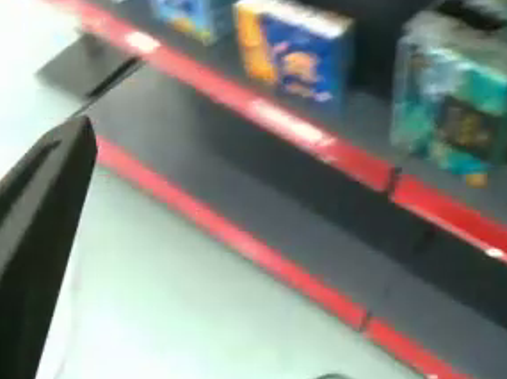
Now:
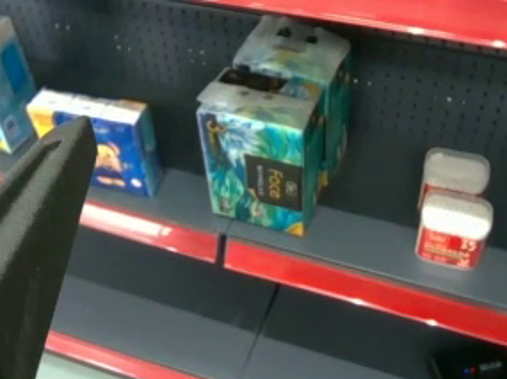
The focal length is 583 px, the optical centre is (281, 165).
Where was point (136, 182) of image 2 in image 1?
[324, 96]
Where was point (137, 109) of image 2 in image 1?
[340, 25]
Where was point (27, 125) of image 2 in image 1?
[230, 21]
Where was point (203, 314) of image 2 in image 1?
[354, 234]
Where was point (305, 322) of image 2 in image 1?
[452, 270]
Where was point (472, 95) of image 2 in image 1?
out of view
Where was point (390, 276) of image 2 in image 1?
out of view
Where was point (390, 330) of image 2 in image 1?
out of view
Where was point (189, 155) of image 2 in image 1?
[378, 79]
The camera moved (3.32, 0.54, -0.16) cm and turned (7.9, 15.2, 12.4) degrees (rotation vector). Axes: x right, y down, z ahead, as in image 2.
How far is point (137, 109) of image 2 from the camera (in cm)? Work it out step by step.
Same point in image 1: (340, 25)
Lens distortion: small
With the camera's turn undone = (340, 25) rotated by (-7.9, -15.2, -12.4) degrees = (163, 114)
Parallax in x = 163 − 137 = 26 px
Pixels from centre = 163 − 281 = -118 px
Depth = (focal length × move right − pixels from centre × move ahead) ÷ parallax = (583 × 3.32 − (-118) × (-0.16)) ÷ 26 = (1935.56 − 18.88) ÷ 26 = 1916.68 ÷ 26 = 73.7 cm
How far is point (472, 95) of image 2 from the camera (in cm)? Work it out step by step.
Same point in image 1: out of view, so can't triangulate
Estimated depth ≈ 80.3 cm
